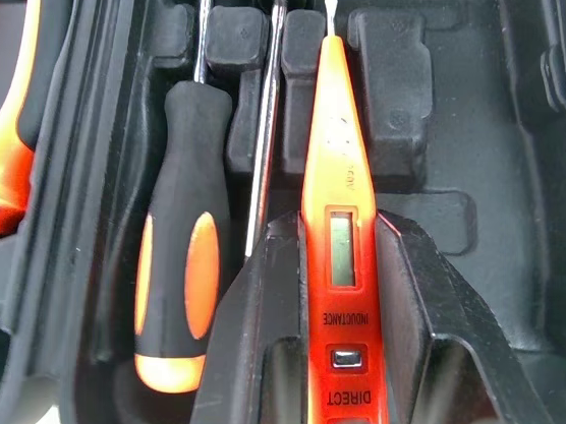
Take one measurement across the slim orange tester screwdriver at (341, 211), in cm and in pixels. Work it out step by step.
Actual span ~ 1.6 cm
Edge pixels: (302, 213), (374, 211)
Span in the image = sqrt((374 - 302)**2 + (213 - 211)**2) = 72 px
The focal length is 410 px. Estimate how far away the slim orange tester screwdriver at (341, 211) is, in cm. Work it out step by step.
Depth = focal length * actual span / span in the image = 410 * 1.6 / 72 = 9.1 cm
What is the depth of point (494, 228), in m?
0.120
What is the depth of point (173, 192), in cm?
10.8
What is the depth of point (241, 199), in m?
0.117
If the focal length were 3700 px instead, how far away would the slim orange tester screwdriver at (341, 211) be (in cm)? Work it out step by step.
Depth = focal length * actual span / span in the image = 3700 * 1.6 / 72 = 82.2 cm
